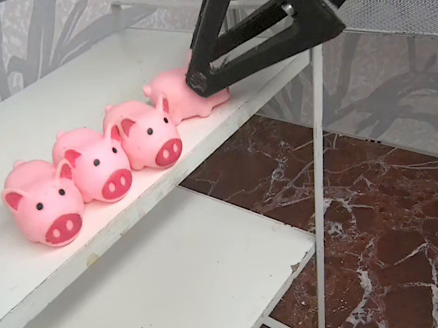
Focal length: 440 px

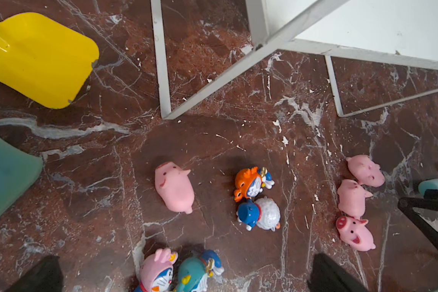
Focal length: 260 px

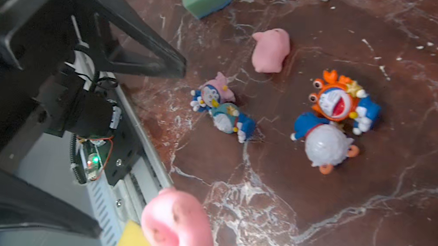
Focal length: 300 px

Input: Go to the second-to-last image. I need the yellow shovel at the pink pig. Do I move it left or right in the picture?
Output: right
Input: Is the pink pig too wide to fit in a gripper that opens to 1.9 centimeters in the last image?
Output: yes
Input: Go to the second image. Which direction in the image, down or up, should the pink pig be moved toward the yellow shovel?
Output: up
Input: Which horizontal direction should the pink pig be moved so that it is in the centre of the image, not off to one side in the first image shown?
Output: right
